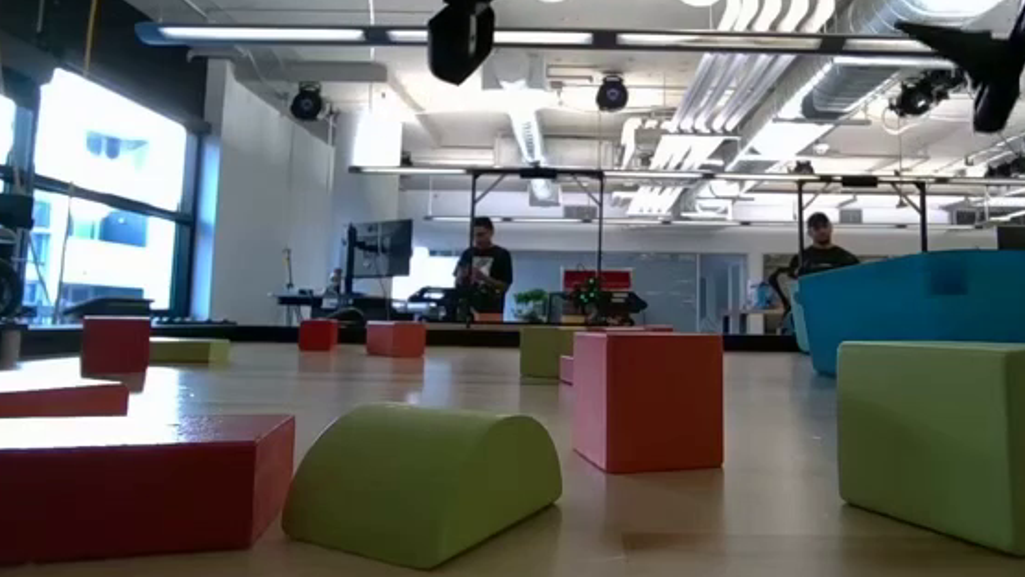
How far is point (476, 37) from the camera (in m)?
0.439
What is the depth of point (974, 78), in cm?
44.8
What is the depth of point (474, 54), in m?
0.426
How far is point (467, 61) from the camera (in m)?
0.418
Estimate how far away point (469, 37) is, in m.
0.408
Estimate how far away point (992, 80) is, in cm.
46.0
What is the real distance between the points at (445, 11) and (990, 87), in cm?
41.6
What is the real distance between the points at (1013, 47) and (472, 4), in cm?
39.5
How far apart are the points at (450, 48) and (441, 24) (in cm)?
1.7
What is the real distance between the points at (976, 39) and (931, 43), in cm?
3.1
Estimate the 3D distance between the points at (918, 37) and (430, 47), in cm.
36.9
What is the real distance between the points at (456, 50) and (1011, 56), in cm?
40.8
